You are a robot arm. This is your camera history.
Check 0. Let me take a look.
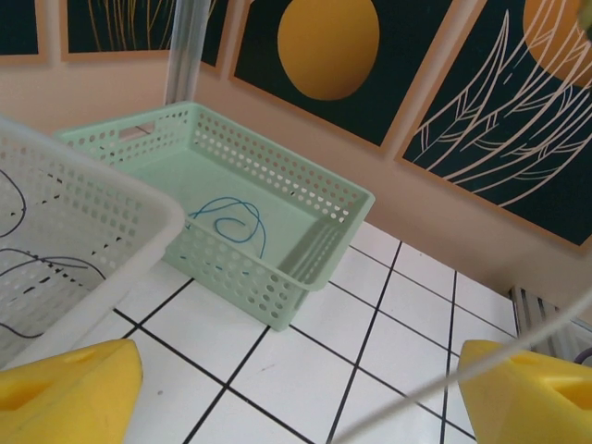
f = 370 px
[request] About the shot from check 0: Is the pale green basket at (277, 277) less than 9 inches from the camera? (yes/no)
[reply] no
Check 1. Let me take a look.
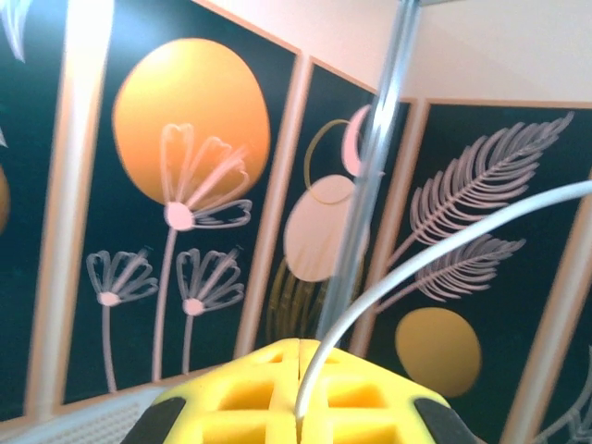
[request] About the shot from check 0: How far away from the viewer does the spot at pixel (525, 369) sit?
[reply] 2.9 inches
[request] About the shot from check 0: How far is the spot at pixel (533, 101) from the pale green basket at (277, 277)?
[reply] 17.9 inches
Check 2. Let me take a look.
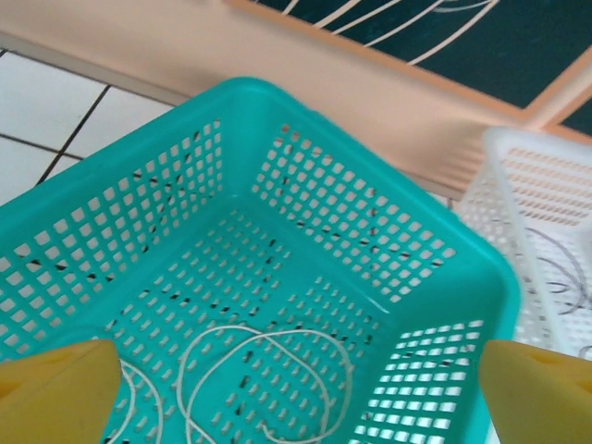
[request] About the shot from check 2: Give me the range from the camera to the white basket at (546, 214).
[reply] 17.2 inches
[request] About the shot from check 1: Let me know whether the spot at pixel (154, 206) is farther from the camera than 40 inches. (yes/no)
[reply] no
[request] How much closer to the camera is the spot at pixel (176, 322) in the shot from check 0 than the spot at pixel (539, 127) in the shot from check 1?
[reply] 10.7 inches
